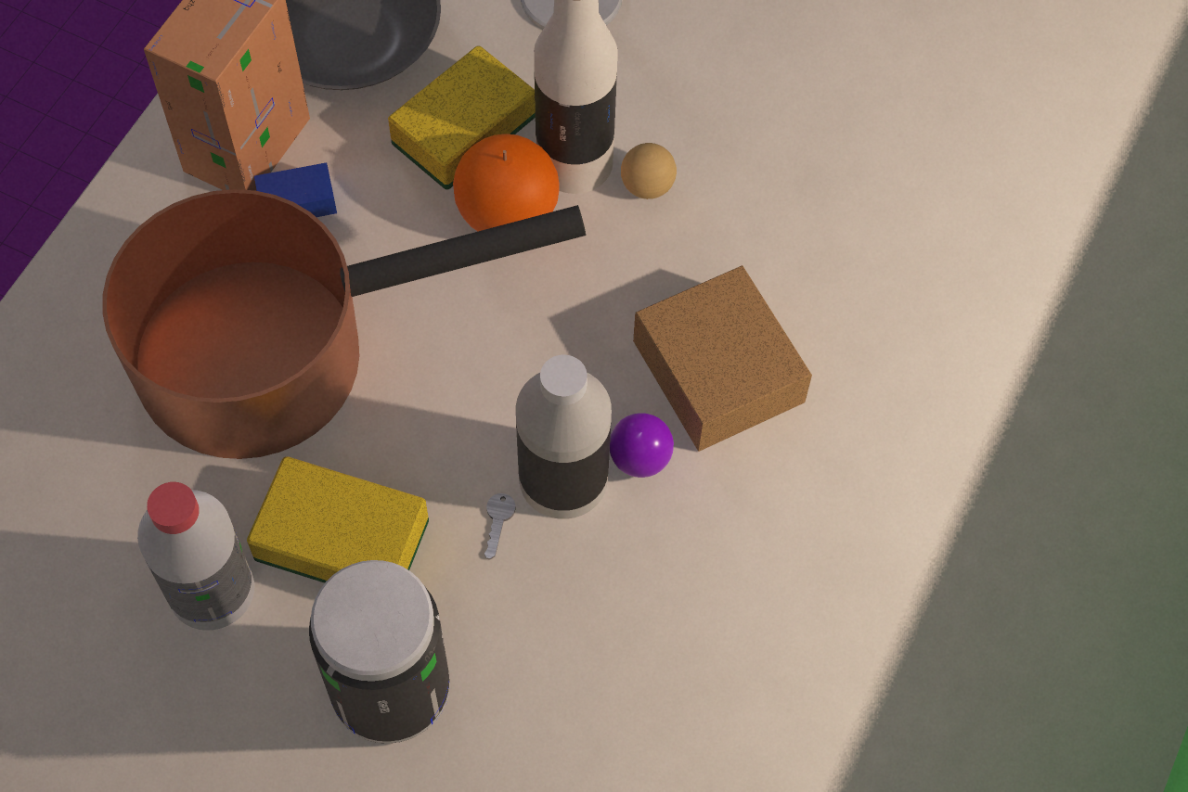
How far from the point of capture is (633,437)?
4.239ft

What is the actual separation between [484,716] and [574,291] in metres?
0.34

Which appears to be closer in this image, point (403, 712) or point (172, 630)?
point (403, 712)

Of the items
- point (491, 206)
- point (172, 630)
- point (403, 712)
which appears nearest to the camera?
point (403, 712)

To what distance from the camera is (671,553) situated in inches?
51.23

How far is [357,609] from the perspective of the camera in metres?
1.13

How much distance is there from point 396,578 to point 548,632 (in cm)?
16.8

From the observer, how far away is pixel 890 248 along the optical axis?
55.81 inches

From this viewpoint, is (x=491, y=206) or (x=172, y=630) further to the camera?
(x=491, y=206)

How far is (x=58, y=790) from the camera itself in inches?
47.97

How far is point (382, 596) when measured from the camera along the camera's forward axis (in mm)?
1135

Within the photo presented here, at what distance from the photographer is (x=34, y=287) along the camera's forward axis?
1.39m

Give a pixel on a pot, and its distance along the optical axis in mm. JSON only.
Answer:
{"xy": [263, 313], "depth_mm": 1379}

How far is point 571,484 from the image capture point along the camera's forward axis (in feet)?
4.13

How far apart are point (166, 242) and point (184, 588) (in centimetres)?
27.6

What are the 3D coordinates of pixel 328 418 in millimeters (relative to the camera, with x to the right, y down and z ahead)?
(-192, 16, 1338)

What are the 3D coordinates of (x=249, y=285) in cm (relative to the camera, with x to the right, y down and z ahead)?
(-25.8, -8.3, 139.0)

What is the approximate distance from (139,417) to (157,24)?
1086 mm
